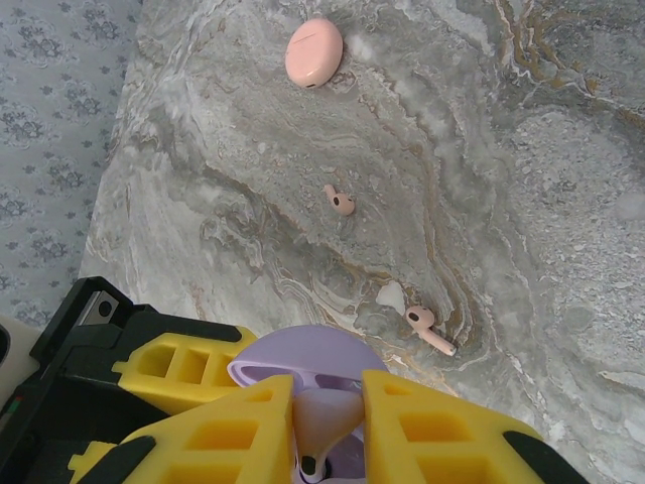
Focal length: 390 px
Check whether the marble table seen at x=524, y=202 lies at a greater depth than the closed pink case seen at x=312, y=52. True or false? False
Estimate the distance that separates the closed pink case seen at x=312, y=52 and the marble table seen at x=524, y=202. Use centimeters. 18.2 centimeters
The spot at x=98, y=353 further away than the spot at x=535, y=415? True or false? False
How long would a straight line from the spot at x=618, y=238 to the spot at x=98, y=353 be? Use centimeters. 21.0 centimeters
